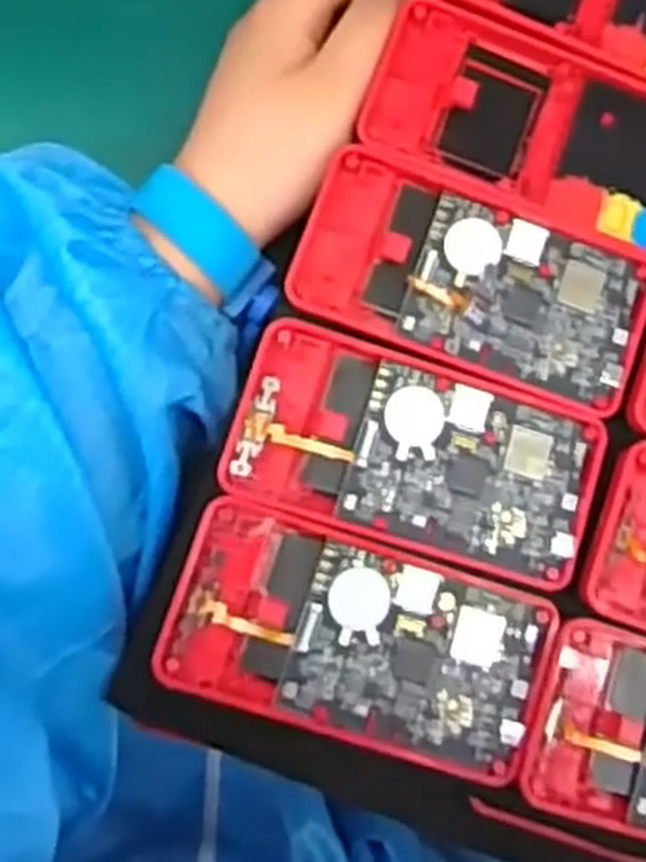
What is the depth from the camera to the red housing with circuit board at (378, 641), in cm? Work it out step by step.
Opposite edges: (177, 582), (536, 694)
Actual size parallel to the image plane ≈ 12.3 cm
Apparent size = √((536 - 177)² + (694 - 582)²) = 376 px
Focal length ≈ 1050 px
Distance = focal length · actual size / apparent size = 1050 · 12.3 / 376 = 34.3 cm
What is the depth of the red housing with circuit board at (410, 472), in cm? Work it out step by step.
Opposite edges: (239, 396), (589, 511)
Actual size parallel to the image plane ≈ 12.4 cm
Apparent size = √((589 - 239)² + (511 - 396)²) = 368 px
Distance = focal length · actual size / apparent size = 1050 · 12.4 / 368 = 35.4 cm
